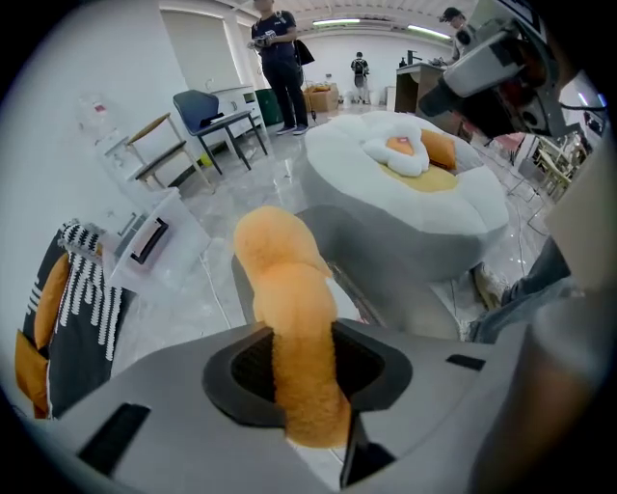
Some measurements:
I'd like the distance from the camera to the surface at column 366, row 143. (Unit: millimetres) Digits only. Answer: 485
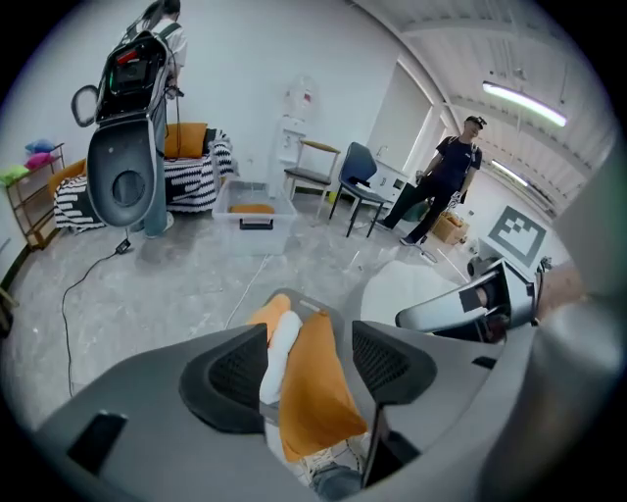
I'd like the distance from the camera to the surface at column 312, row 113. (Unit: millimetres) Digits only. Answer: 1212
